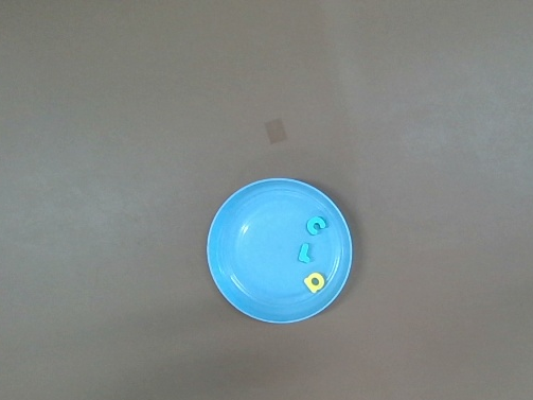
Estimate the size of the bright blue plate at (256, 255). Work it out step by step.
Real size ≈ 19.7 cm
Opposite edges: (280, 178), (280, 323)
Apparent size = 323 − 178 = 145 px
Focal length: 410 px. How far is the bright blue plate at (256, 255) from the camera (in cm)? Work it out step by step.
Distance from the camera = focal length × real size ÷ apparent size = 410 × 19.7 ÷ 145 = 55.7 cm
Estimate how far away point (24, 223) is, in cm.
58.4
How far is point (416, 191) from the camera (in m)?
0.562
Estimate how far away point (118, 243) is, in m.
0.584
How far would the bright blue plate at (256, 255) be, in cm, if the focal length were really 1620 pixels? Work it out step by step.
Distance from the camera = focal length × real size ÷ apparent size = 1620 × 19.7 ÷ 145 = 220.1 cm
